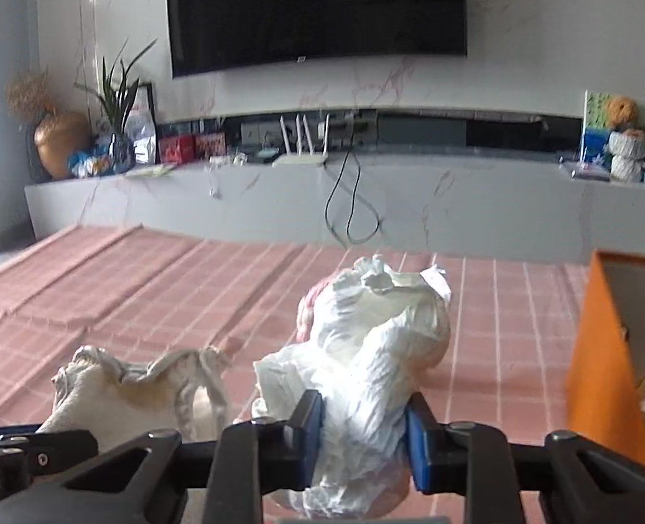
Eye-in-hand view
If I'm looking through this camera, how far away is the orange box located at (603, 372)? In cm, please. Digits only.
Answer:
21.9
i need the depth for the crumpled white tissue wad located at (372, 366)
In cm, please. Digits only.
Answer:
13.6
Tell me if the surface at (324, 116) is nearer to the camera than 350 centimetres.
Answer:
yes
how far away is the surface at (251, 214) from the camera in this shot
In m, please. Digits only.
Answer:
1.790
